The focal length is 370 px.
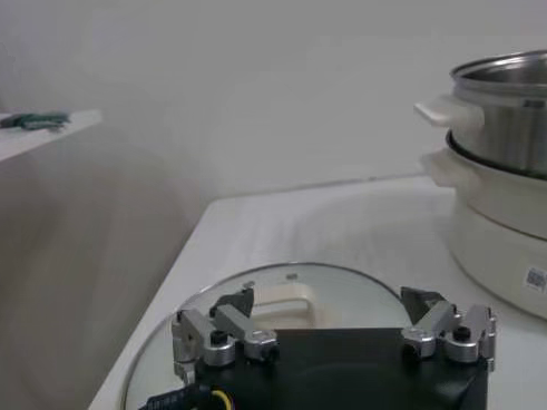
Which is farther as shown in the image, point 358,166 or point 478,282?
point 358,166

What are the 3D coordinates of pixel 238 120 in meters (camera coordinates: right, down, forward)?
(-0.062, -0.154, 0.686)

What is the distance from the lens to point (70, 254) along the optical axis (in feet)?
2.742

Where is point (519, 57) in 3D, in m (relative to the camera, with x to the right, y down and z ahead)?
(0.290, -0.174, 0.408)

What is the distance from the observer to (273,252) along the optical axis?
1.734 feet

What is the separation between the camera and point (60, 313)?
35.57 inches

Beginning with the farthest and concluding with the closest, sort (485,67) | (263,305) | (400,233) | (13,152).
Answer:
(400,233) > (13,152) > (485,67) > (263,305)

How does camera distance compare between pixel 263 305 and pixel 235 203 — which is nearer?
pixel 263 305

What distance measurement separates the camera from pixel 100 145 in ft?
2.393

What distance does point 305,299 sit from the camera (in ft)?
1.088

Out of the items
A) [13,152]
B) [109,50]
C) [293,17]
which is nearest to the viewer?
[13,152]

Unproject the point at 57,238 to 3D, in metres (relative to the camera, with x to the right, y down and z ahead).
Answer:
(-0.457, 0.073, 0.821)

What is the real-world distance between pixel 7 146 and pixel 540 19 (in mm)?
774

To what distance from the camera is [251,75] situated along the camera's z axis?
65.0cm

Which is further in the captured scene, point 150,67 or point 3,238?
point 3,238

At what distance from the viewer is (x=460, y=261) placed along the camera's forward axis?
39.9cm

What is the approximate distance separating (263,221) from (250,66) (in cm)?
26.8

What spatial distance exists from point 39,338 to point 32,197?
0.378 metres

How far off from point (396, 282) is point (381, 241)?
0.312 feet

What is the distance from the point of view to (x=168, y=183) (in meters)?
0.750

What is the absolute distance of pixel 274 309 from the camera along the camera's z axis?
0.335m

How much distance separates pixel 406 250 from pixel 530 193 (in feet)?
0.680

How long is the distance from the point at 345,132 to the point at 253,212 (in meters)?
0.225
